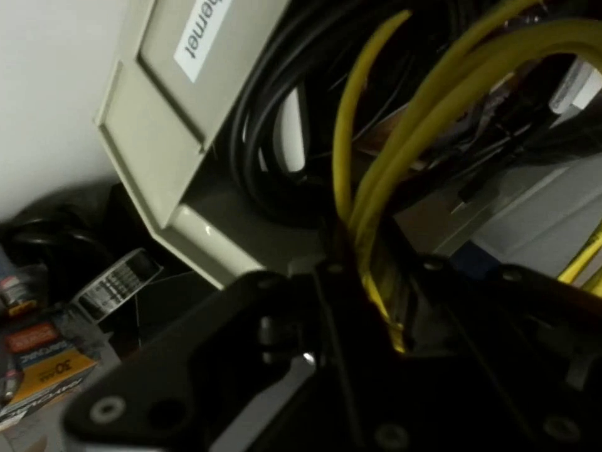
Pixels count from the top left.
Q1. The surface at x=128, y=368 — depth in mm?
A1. About 87 millimetres.

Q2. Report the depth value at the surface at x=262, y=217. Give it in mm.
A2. About 198 millimetres.

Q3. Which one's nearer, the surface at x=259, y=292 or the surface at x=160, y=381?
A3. The surface at x=160, y=381.

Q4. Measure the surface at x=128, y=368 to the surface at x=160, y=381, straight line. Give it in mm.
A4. About 7 millimetres.

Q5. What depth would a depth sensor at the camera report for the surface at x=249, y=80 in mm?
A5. About 148 millimetres.

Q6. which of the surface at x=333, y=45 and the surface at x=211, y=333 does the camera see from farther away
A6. The surface at x=333, y=45.

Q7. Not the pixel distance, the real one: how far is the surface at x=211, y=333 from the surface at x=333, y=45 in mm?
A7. About 96 millimetres.

